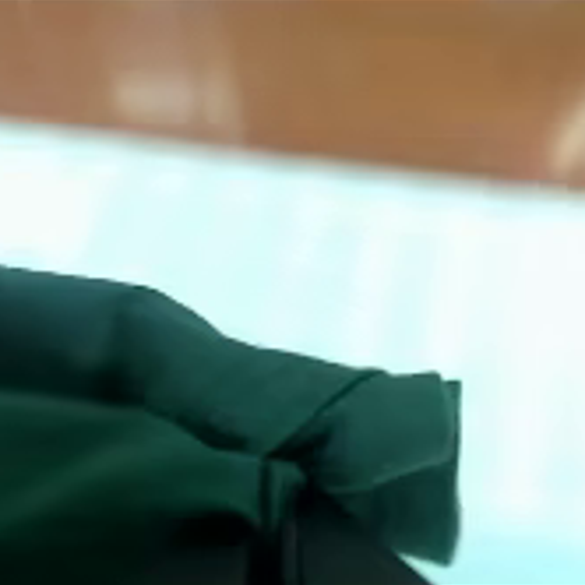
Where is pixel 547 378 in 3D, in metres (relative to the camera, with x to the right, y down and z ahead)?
(0.227, 0.077, 0.724)

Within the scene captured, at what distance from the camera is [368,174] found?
86.1 cm

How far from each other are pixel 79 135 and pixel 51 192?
8.2cm

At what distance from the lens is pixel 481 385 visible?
0.721 meters

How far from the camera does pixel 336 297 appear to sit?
78.0 cm

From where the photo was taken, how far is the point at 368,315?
767 millimetres

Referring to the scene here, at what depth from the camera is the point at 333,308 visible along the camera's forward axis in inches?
30.42

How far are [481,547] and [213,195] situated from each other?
17.38 inches

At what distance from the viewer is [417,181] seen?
2.801 feet

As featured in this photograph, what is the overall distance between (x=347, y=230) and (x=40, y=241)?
12.41 inches

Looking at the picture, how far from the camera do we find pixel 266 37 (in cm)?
80.6

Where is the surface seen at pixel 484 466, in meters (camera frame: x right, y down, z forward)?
(0.161, 0.147, 0.678)

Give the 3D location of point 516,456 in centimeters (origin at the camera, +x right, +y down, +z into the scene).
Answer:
(18.9, 13.9, 68.3)

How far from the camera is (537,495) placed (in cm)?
66.4

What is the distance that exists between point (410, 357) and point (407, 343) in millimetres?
15

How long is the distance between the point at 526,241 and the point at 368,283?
6.42 inches

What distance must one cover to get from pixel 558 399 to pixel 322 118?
1.235 ft

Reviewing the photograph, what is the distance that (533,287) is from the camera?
0.778 metres
